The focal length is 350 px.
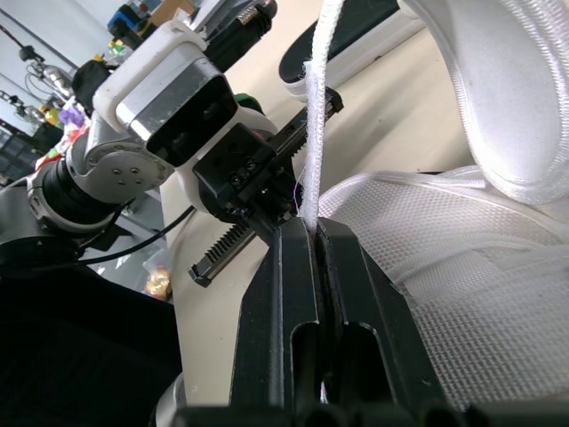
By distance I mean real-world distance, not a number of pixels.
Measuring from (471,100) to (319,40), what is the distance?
0.057 m

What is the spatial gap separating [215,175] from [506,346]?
0.130 metres

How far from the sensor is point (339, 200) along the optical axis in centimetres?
15.1

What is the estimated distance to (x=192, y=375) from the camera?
0.221 meters

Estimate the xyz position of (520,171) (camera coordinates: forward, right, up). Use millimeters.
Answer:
(104, 72, 13)

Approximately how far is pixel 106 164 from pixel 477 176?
0.213m

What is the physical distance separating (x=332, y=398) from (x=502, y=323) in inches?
1.84

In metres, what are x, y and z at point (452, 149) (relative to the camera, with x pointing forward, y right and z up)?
(0.172, 0.084, 0.032)

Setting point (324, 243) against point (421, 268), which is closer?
point (324, 243)

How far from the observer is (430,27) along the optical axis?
11.0 centimetres

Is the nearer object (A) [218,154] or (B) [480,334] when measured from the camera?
(B) [480,334]

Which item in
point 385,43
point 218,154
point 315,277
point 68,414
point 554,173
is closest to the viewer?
point 315,277

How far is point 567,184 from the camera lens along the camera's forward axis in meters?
0.092

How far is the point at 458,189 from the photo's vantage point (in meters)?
0.125

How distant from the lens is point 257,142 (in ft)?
0.545

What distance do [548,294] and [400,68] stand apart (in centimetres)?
19.7

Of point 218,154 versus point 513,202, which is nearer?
point 513,202

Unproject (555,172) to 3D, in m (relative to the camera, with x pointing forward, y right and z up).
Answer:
(0.093, 0.074, 0.011)

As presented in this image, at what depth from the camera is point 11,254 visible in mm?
258

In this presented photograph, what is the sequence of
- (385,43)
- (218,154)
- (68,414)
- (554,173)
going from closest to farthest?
(554,173) < (218,154) < (385,43) < (68,414)

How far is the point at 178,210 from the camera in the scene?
36.3 centimetres

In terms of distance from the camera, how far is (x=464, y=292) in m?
0.095

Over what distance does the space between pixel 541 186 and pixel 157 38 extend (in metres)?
0.135
